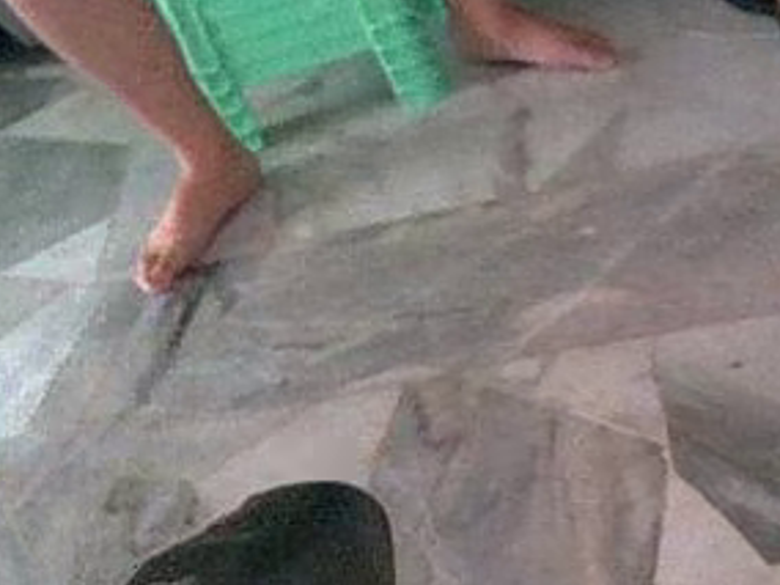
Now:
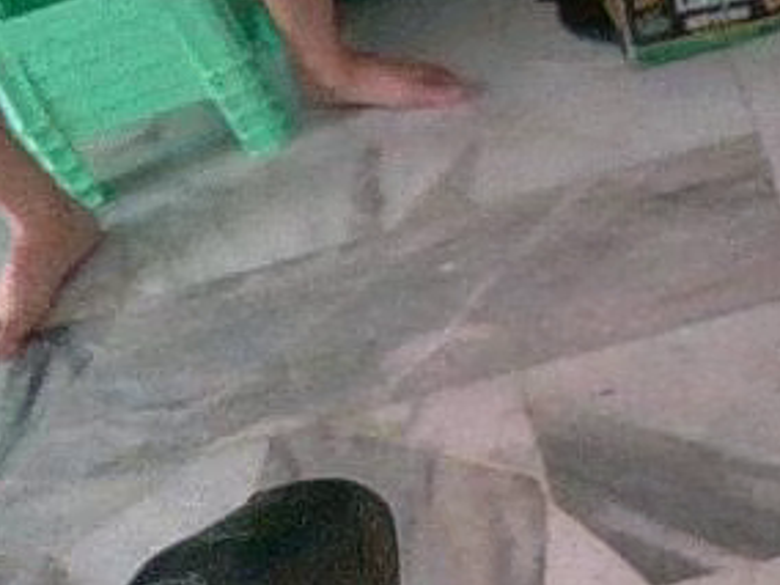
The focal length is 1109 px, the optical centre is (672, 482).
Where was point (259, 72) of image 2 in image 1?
[420, 28]
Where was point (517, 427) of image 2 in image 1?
[644, 392]
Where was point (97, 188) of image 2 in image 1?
[259, 133]
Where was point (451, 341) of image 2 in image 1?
[585, 304]
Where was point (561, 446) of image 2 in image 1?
[687, 415]
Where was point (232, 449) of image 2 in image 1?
[364, 392]
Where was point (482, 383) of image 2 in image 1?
[612, 346]
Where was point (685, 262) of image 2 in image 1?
out of view
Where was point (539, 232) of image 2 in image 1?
[682, 200]
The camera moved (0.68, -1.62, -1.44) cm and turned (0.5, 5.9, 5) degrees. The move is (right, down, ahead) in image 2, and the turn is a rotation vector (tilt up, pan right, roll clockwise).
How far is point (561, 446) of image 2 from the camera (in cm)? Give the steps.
Same point in image 1: (687, 415)
Lens distortion: small
Without the rotation = (687, 415) rotated by (-0.5, -5.9, -5) degrees = (567, 428)
Shift in y = 428 - 446 = -18 px
Pixels from centre = 428 - 482 = -54 px
Depth = (focal length * move down - pixels from centre * move ahead) / shift = (1109 * (-1.62) - (-54) * (-1.44)) / (-18) = (-1796.58 - 77.76) / (-18) = -1874.34 / (-18) = 104.1 cm
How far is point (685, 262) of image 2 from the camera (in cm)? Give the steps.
Same point in image 1: out of view, so can't triangulate
Estimated depth ~ 119.5 cm
